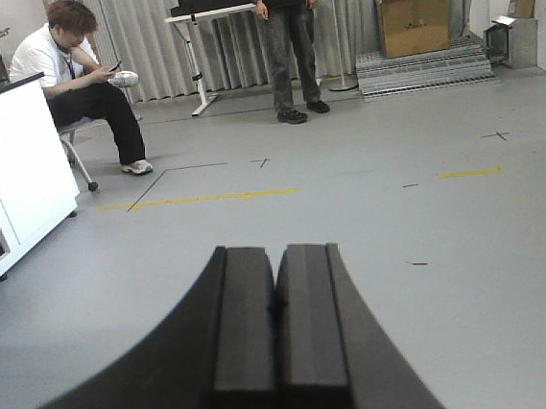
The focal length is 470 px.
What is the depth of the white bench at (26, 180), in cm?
215.5
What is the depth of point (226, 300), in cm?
9.6
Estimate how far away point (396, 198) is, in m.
2.078
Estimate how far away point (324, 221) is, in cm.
199.8
